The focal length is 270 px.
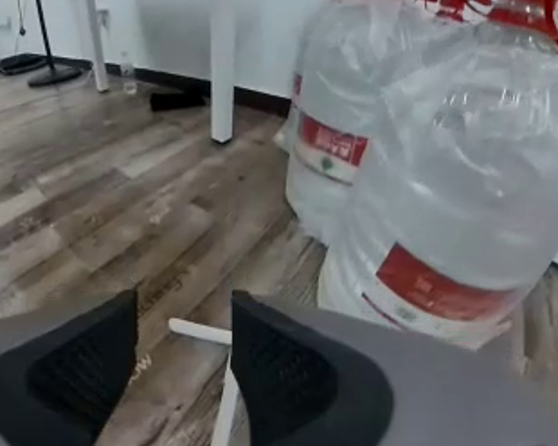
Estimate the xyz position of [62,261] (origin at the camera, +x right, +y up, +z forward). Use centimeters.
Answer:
(-41.4, -9.9, 43.1)

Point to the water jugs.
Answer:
(477, 180)

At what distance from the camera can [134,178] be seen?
0.654 meters

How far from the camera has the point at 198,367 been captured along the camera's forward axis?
0.381 m

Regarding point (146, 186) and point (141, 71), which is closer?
point (146, 186)

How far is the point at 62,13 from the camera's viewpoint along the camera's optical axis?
1.202 metres

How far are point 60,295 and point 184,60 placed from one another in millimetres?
1154

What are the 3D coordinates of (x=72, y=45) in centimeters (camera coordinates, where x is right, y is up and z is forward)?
(-151.4, 133.5, 136.7)

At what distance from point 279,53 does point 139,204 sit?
2.467 feet

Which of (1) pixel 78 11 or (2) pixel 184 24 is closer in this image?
(2) pixel 184 24

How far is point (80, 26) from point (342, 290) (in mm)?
2201

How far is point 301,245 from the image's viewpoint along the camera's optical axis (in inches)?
23.25

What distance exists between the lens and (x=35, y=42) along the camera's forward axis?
1554mm

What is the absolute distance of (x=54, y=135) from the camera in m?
0.750

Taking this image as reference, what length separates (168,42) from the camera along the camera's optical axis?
1042 mm

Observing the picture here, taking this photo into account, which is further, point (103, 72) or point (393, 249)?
point (103, 72)

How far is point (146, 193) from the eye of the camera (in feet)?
2.038

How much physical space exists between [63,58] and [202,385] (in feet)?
8.286
